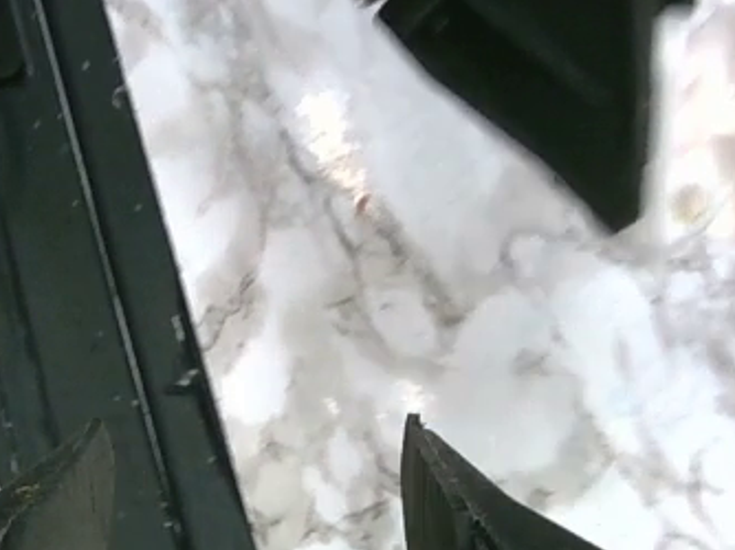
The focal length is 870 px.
Question: What's the depth of the point at (100, 353) in this frame? Answer in centimetres. Round it.
Answer: Approx. 39 cm

Question: Camera-to-point at (243, 141) range? Answer in centimetres. Round it.
Answer: Approx. 42 cm

Question: How far does the point at (18, 168) lie from the point of view of this shot? Answer in centimetres. Round it.
Answer: Approx. 41 cm

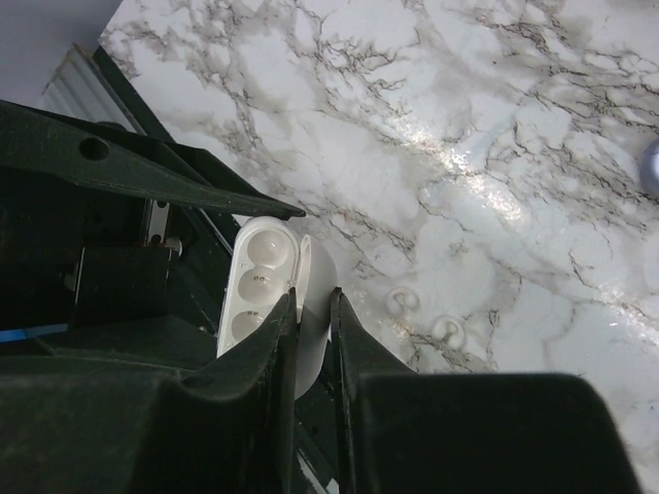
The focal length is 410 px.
Question: What's the depth of the point at (127, 355) in this frame? Answer in centimetres. Round it.
Answer: Approx. 16 cm

Question: Camera-to-point at (61, 22) range? Answer in centimetres. Round it.
Answer: Approx. 56 cm

Question: How far does the point at (96, 202) lie from the point of view of this shot? Answer in centimetres. Round it.
Answer: Approx. 18 cm

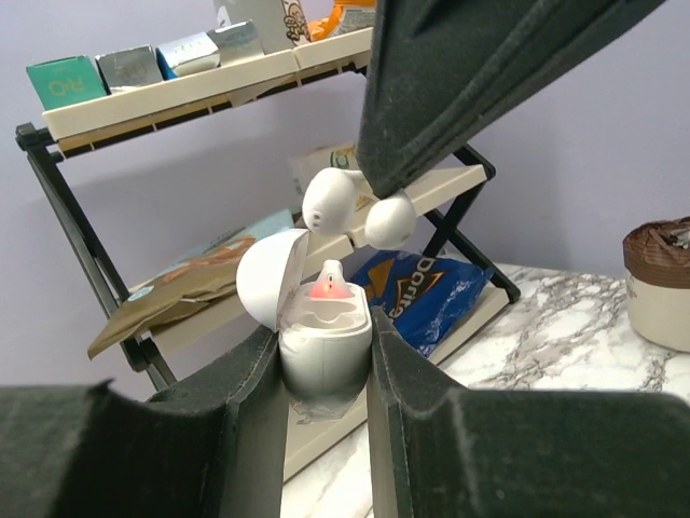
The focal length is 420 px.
Question: What's the depth of the point at (605, 111) in this frame? Answer in centimetres. Round it.
Answer: Approx. 60 cm

Question: Camera-to-point at (111, 280) range? Answer in centimetres. Round it.
Answer: Approx. 45 cm

Question: How far does the point at (295, 24) lie from the point of view of this shot? Answer in centimetres. Round it.
Answer: Approx. 53 cm

